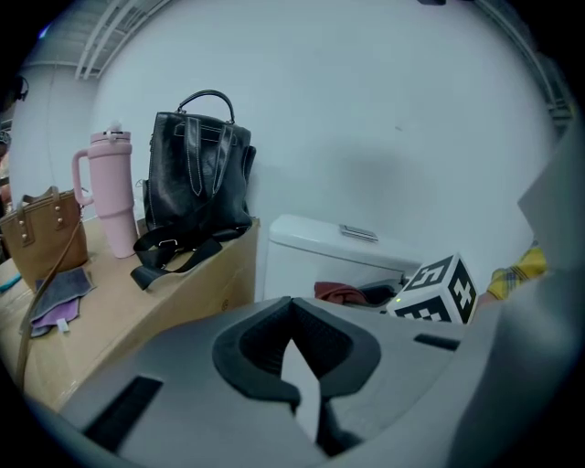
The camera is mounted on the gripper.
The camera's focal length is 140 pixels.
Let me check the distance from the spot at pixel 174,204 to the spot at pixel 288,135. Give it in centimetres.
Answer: 36.8 centimeters
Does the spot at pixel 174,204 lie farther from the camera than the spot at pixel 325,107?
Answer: no
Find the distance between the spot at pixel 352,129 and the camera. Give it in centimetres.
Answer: 33.6 centimeters
